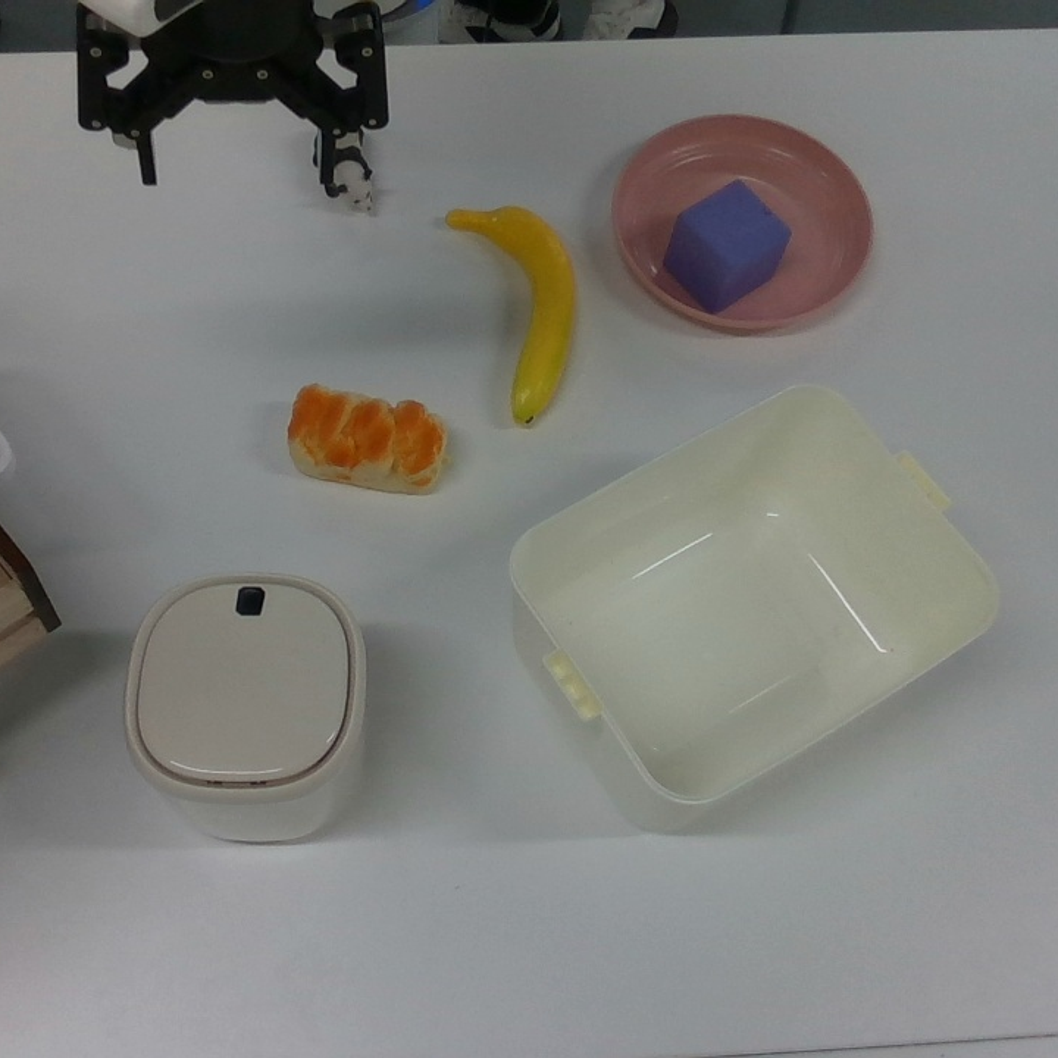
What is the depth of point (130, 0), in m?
0.484
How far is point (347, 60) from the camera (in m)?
0.622
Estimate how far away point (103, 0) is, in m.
0.489
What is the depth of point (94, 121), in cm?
63.3
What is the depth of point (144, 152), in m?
0.660
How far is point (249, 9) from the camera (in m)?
0.551
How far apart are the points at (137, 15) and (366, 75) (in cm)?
15.8
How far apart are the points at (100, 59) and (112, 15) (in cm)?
11.2
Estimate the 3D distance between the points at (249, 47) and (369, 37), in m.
0.067
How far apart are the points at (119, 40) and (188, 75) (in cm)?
3.4
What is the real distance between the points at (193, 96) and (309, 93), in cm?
5.6
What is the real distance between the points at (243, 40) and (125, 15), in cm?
8.4
